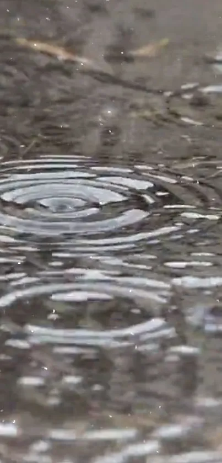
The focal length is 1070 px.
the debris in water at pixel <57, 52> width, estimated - 0.008 m
